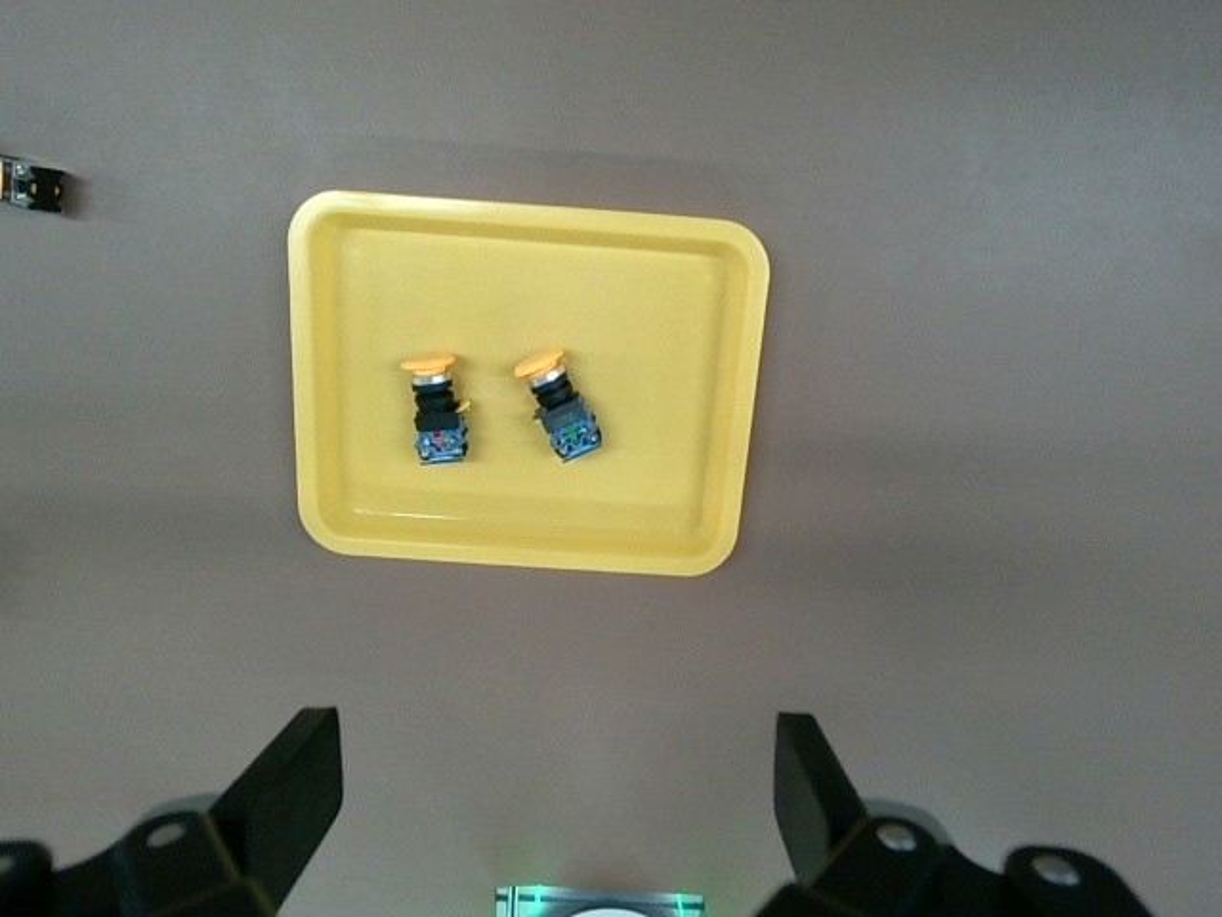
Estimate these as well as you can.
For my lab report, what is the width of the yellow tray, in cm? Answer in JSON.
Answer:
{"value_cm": 33.4}
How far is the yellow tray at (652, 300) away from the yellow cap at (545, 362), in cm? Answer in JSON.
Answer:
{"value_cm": 9.2}
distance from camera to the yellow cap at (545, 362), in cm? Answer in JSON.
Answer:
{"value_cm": 53.4}
